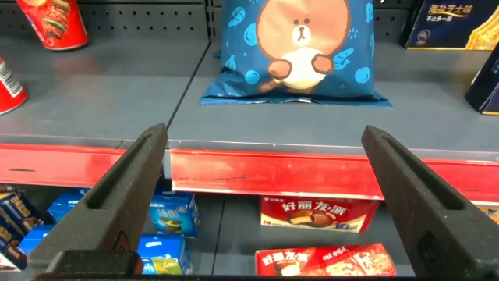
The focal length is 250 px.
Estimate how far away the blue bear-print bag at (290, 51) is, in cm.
26.2
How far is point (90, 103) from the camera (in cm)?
29.0
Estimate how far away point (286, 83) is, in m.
0.26
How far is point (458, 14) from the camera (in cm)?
37.6
